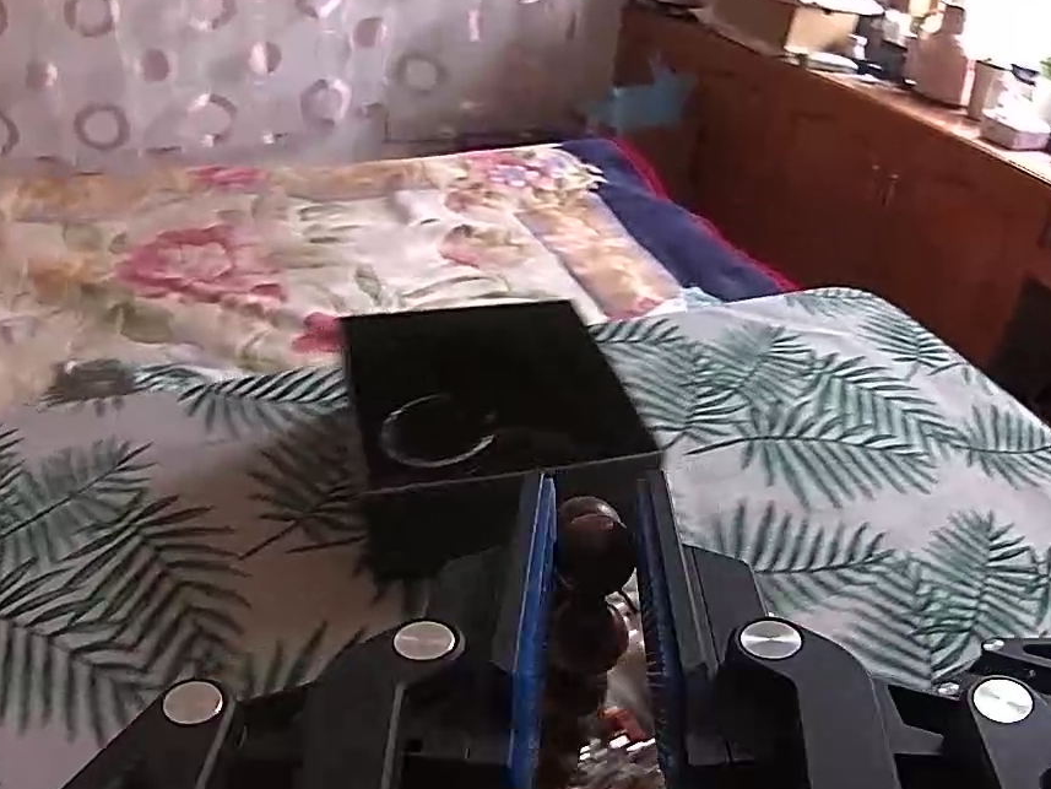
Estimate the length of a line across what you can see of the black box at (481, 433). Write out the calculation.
Actual span ≈ 13.7 cm
Edge pixels: (360, 449), (637, 414)
Span in pixels = √((637 - 360)² + (449 - 414)²) = 279 px
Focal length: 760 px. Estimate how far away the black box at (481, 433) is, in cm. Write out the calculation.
Distance from the camera = focal length · actual span / span in pixels = 760 · 13.7 / 279 = 37.3 cm
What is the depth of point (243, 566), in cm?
29.4
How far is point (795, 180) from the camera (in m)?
1.822
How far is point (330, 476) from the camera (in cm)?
35.3
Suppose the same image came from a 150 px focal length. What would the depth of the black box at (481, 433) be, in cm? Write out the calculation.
Distance from the camera = focal length · actual span / span in pixels = 150 · 13.7 / 279 = 7.4 cm
